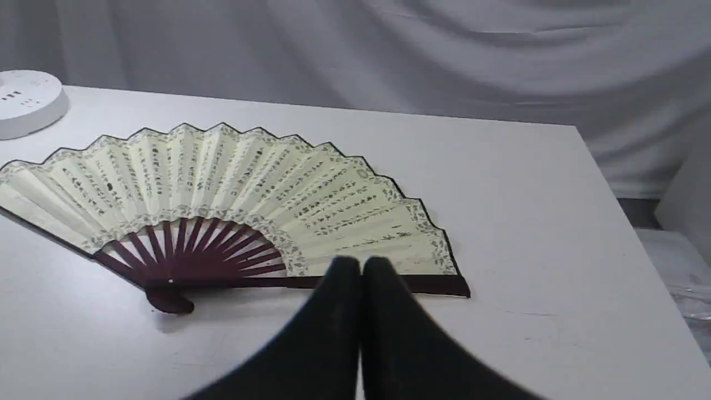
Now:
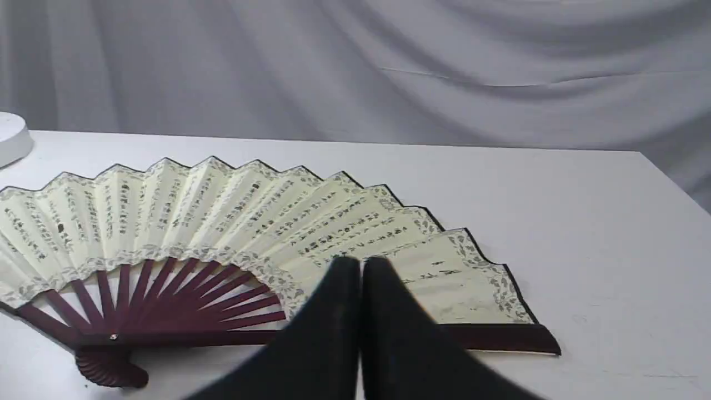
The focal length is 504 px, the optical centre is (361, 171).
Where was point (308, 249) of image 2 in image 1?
[301, 213]
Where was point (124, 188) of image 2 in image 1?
[154, 151]
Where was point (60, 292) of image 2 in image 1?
[121, 241]
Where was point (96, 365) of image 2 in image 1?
[160, 299]
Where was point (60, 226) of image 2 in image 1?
[109, 185]
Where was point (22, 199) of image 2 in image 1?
[74, 159]
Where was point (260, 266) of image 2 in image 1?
[266, 227]
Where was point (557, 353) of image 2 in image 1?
[468, 296]
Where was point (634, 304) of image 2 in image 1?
[531, 262]
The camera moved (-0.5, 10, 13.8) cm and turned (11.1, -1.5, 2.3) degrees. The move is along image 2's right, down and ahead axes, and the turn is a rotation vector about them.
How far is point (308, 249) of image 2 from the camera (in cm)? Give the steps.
In image 1: (301, 213)
Lens distortion: small
Without the rotation = (301, 213) rotated by (-11.1, 1.5, -2.3) degrees = (316, 316)
Parallax in y = 316 - 249 = 67 px
Pixels from centre = 316 - 171 = 145 px
Depth = (focal length * move down - pixels from centre * move ahead) / parallax = (504 * 10 - 145 * 13.8) / 67 = (5040 - 2001) / 67 = 3039 / 67 = 45.4 cm
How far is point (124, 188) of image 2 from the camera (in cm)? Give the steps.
In image 1: (154, 151)
Lens distortion: small
Without the rotation = (154, 151) rotated by (-11.1, 1.5, -2.3) degrees = (168, 257)
Parallax in y = 257 - 188 = 69 px
Pixels from centre = 257 - 171 = 86 px
Depth = (focal length * move down - pixels from centre * move ahead) / parallax = (504 * 10 - 86 * 13.8) / 69 = (5040 - 1186.8) / 69 = 3853.2 / 69 = 55.8 cm
